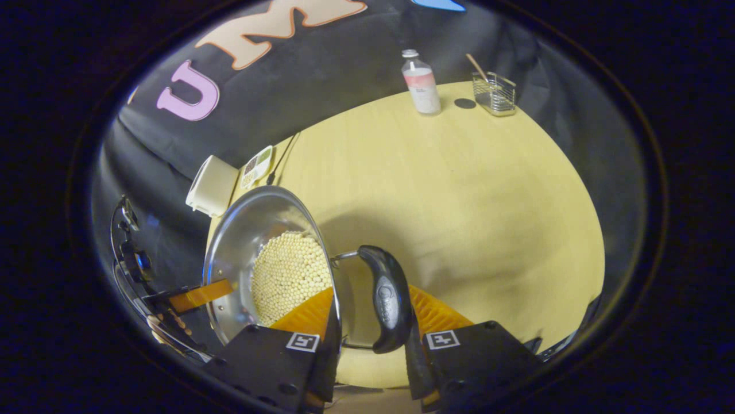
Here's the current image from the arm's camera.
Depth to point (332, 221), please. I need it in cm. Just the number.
34.3
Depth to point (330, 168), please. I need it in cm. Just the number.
40.9
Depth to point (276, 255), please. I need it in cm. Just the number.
22.2
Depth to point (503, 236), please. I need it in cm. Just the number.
21.5
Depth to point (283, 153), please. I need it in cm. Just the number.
52.5
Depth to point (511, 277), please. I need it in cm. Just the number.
18.5
